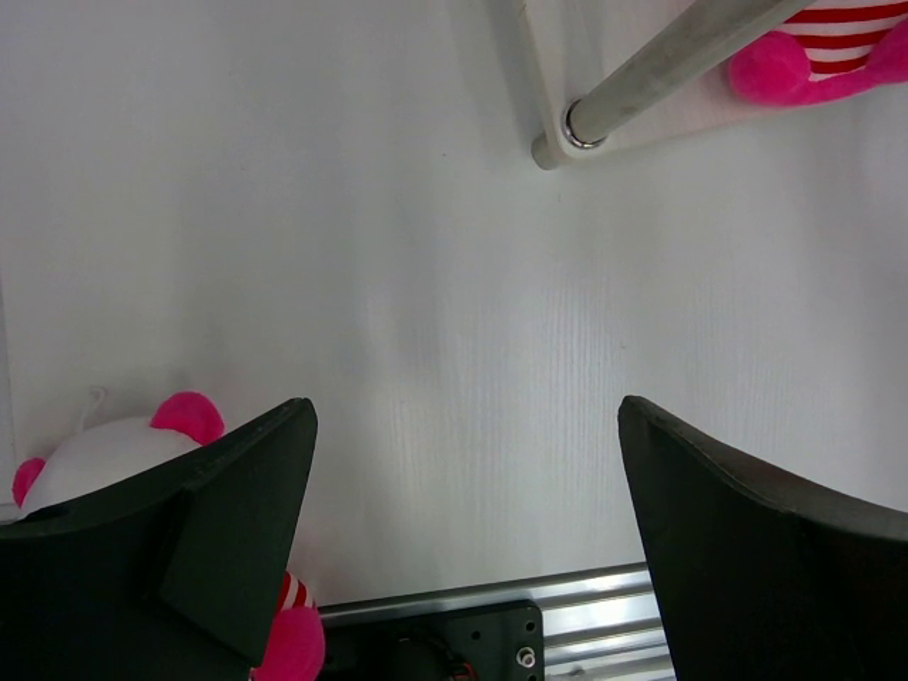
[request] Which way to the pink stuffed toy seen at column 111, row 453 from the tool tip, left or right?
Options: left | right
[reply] left
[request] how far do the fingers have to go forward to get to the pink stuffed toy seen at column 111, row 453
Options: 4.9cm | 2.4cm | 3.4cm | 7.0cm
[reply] 4.9cm
